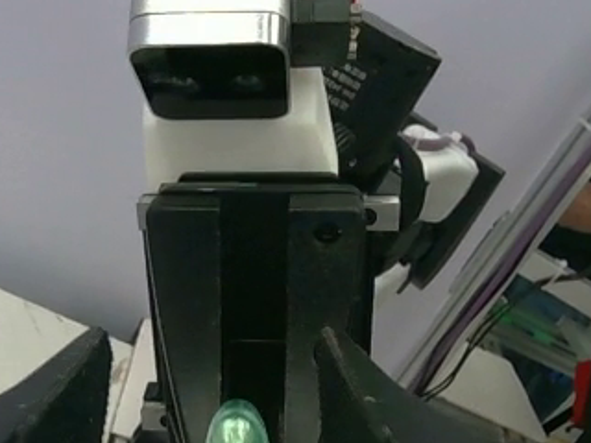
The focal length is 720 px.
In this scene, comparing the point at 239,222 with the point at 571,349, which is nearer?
the point at 239,222

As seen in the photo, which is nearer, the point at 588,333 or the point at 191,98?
the point at 191,98

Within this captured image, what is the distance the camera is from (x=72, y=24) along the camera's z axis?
683mm

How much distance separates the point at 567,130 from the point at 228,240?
60.4 cm

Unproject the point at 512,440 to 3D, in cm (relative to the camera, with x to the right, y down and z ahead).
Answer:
(30.8, 31.3, 103.1)

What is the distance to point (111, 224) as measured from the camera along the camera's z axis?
765 millimetres

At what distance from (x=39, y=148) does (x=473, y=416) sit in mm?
699

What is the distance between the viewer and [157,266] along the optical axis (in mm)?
201

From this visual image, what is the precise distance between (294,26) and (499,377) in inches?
43.61

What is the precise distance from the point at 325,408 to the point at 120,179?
648 millimetres

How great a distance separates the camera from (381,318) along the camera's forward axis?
81.5 cm

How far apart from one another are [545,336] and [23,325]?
3.450 ft

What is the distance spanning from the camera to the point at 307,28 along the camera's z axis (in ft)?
0.632

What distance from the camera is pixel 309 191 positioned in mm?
206

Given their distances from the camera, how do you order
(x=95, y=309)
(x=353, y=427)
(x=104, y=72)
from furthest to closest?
(x=95, y=309), (x=104, y=72), (x=353, y=427)

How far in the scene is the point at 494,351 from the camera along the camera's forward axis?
1.294 m

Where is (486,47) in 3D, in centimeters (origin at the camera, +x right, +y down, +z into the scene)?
(17.8, -16.3, 69.8)

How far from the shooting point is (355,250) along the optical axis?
20.0 cm

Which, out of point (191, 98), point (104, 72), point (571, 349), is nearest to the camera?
point (191, 98)

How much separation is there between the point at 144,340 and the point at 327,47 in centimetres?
63.7

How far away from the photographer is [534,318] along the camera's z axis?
1.464m

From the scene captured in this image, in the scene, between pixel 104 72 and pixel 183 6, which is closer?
pixel 183 6

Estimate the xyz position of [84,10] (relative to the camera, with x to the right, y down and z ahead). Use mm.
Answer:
(-200, -199, 677)
